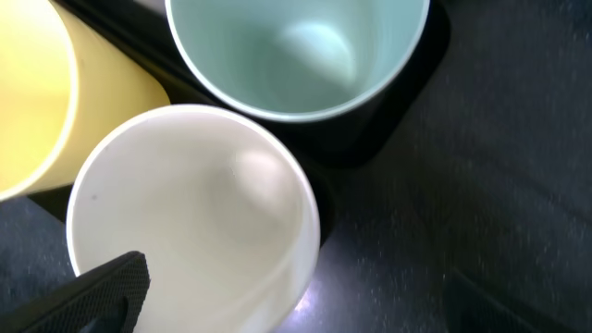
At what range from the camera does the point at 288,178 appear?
164mm

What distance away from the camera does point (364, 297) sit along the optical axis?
16.8cm

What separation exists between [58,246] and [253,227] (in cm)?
12.5

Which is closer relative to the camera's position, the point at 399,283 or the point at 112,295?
the point at 112,295

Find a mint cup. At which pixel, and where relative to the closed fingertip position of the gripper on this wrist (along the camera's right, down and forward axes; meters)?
(296, 46), offset (0.001, -0.102, 0.069)

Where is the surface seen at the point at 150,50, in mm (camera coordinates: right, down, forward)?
(-83, -68, 173)

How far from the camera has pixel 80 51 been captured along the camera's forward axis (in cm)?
9.1

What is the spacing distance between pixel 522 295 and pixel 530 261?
19mm

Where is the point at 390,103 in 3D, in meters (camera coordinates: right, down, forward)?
(0.052, -0.036, 0.163)

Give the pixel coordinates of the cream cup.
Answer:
(186, 203)

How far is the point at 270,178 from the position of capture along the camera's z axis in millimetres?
164

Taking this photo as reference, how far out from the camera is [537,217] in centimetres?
16.0

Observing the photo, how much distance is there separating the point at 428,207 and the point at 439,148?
3.2 cm

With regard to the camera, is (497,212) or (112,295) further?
(497,212)

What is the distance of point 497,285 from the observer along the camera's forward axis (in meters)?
0.16

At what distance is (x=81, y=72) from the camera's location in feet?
0.29

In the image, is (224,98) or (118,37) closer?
(224,98)

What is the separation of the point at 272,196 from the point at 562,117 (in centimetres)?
15.7

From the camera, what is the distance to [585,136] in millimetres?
155
